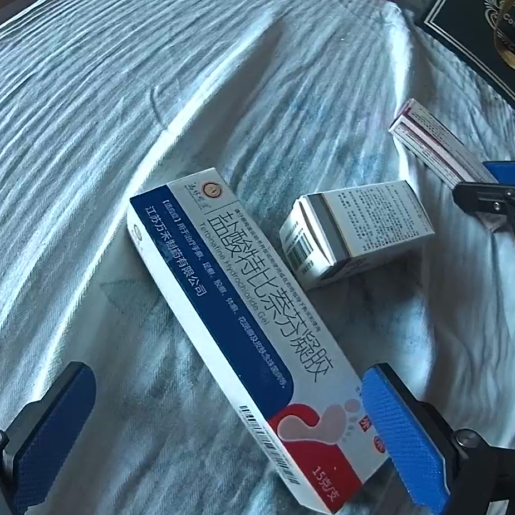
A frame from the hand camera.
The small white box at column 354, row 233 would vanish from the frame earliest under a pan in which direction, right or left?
left

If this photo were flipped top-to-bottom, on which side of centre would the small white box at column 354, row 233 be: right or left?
right

